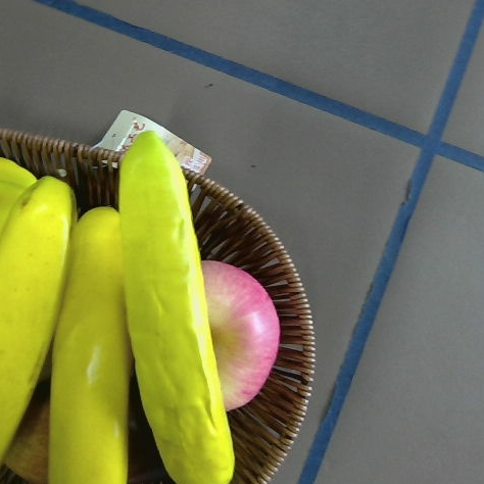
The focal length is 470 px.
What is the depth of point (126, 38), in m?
0.33
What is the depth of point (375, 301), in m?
0.32
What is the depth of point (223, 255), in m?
0.30
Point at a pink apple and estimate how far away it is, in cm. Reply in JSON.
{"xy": [245, 327], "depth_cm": 23.7}
